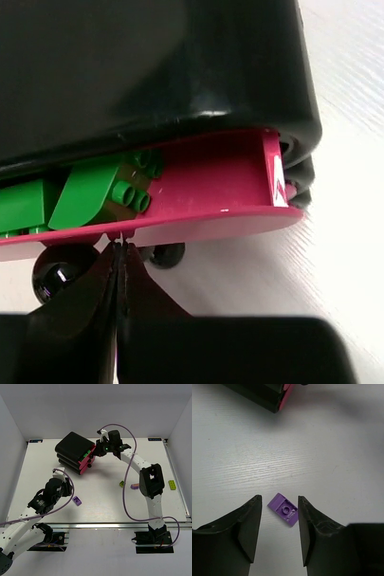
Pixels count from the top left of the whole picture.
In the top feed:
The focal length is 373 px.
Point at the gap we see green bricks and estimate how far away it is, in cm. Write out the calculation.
Position in the image: (19, 208)
Edges: (15, 185), (23, 228)
Span in the image = √((23 − 15)² + (228 − 185)²) = 44 px
True span ≈ 1.9 cm
Depth = focal length × true span ÷ span in the image = 373 × 1.9 ÷ 44 = 16.1 cm
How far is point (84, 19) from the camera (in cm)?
12.6
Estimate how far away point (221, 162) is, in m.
0.143
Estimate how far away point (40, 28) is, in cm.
13.3
